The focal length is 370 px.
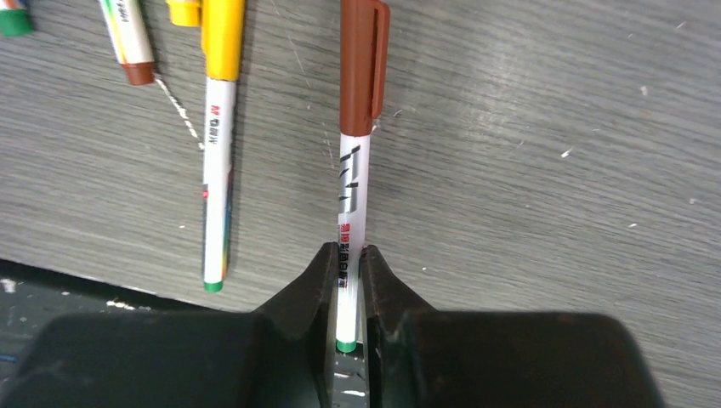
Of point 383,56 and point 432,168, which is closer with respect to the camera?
point 383,56

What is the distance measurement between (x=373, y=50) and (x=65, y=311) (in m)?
0.215

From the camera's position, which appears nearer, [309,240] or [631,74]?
[631,74]

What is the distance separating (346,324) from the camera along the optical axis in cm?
14.9

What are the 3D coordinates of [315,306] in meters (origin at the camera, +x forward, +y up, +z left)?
(0.084, -0.022, 0.009)

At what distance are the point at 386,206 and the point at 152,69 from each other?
105 mm

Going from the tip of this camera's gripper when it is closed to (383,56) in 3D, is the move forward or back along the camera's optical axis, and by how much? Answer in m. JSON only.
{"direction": "back", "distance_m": 0.042}

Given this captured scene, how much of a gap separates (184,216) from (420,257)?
0.362ft

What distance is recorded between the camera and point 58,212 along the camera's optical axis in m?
0.170

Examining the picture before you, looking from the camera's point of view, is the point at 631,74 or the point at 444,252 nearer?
the point at 631,74

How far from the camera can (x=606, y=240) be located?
0.164 metres

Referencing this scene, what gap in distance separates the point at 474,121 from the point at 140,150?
0.138m

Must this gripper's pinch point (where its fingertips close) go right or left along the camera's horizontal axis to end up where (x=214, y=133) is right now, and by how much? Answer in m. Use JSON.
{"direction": "left", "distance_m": 0.050}

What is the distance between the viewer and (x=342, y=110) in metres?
0.117

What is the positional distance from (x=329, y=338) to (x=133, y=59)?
0.115 metres

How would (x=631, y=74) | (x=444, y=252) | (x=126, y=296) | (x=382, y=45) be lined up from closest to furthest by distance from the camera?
(x=382, y=45) → (x=631, y=74) → (x=444, y=252) → (x=126, y=296)

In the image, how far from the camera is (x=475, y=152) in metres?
0.148

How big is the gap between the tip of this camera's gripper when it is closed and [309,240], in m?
0.029

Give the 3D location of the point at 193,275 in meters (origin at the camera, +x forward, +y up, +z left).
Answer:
(0.184, -0.034, 0.082)

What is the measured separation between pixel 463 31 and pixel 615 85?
61mm

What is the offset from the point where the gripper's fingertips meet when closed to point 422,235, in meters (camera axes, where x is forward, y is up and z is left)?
(0.018, 0.006, -0.033)

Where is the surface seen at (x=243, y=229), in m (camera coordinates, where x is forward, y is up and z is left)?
(0.170, -0.009, 0.052)

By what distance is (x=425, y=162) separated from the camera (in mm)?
151

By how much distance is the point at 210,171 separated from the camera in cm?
14.7

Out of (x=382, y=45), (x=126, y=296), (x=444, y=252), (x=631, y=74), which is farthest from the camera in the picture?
(x=126, y=296)

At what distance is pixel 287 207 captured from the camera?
0.537 ft

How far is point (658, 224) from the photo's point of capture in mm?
160
